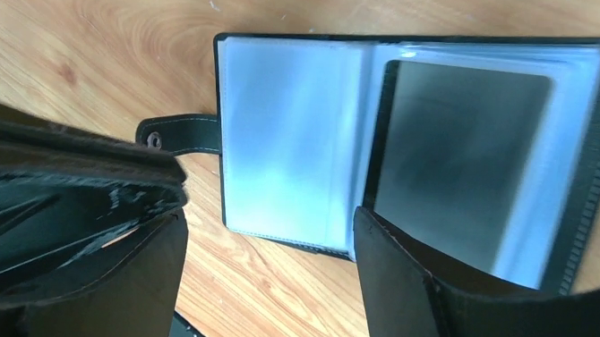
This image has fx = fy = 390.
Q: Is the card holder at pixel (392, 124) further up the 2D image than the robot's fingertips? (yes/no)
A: yes
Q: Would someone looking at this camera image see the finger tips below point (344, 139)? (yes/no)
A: yes
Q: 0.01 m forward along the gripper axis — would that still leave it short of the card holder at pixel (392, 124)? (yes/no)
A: yes
